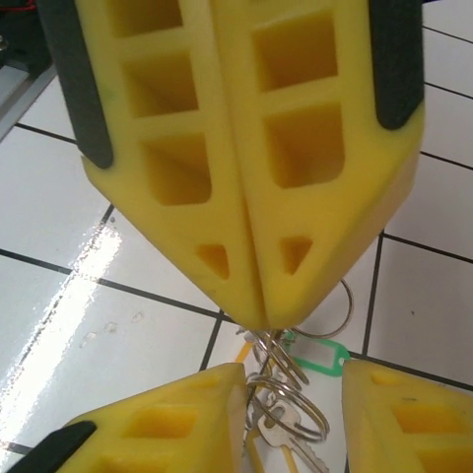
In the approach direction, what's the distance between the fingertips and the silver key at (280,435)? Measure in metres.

Approx. 0.086 metres.

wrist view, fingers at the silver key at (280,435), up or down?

Down.

